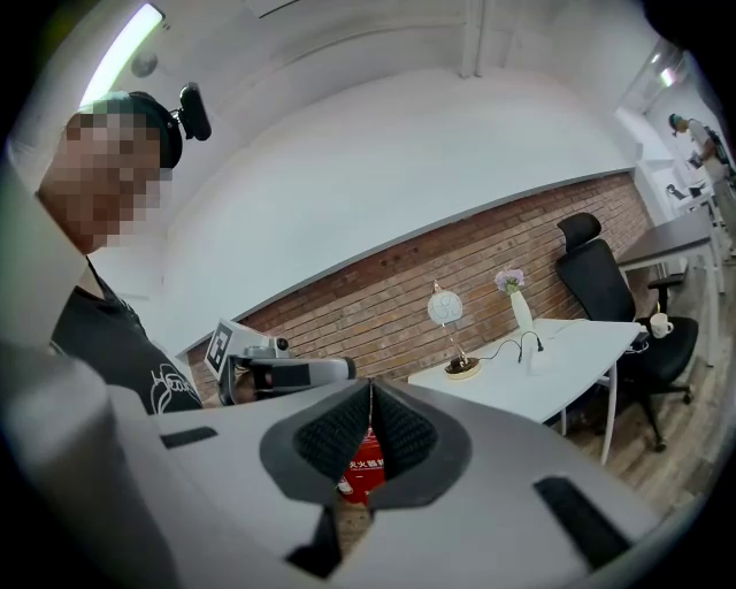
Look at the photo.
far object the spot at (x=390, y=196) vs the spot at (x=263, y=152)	the spot at (x=263, y=152)
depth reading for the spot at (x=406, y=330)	90.1 centimeters
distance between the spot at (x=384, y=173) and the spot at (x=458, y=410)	106.3 centimeters
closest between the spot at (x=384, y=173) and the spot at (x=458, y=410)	the spot at (x=458, y=410)
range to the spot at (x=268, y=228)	96.5 centimeters
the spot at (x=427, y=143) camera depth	81.4 centimeters
